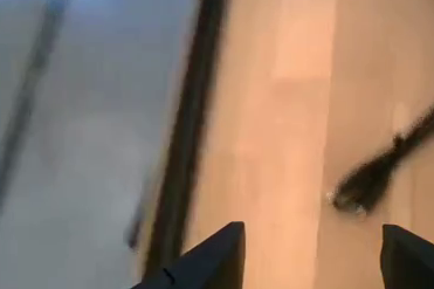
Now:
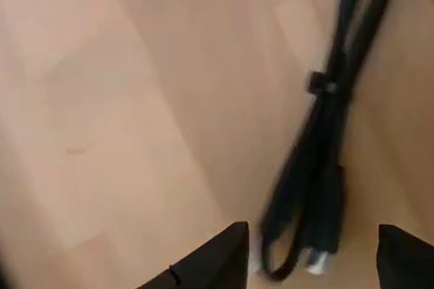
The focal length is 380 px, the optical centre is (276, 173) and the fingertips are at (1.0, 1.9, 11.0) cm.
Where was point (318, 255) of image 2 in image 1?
[360, 207]
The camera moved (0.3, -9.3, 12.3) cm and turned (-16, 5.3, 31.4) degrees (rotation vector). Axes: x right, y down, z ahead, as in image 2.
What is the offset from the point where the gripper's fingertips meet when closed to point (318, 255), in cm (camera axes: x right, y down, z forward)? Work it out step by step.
In image 1: (360, 207)
Lens distortion: small
With the camera's turn undone = (360, 207) rotated by (16, -5.3, -31.4) degrees = (304, 65)
Parallax in y = 65 − 255 = -190 px
Pixels from centre = 65 − 173 = -108 px
Depth = (focal length × move down − pixels from centre × move ahead) ÷ parallax = (380 × (-9.3) − (-108) × 12.3) ÷ (-190) = (-3534 − (-1328.4)) ÷ (-190) = -2205.6 ÷ (-190) = 11.6 cm
Right of the camera = (x − centre x) × depth ÷ focal length = (318 − 276) × 11.6 ÷ 380 = 1.3 cm
Down from the camera = (y − centre y) × depth ÷ focal length = (255 − 173) × 11.6 ÷ 380 = 2.5 cm
Offset = (right, down, depth) − fingertips = (1.3, 2.5, 11.6) − (1.0, 1.9, 11.0) = (0.3, 0.6, 0.6) cm
Would closing now pinch that exact spot? yes
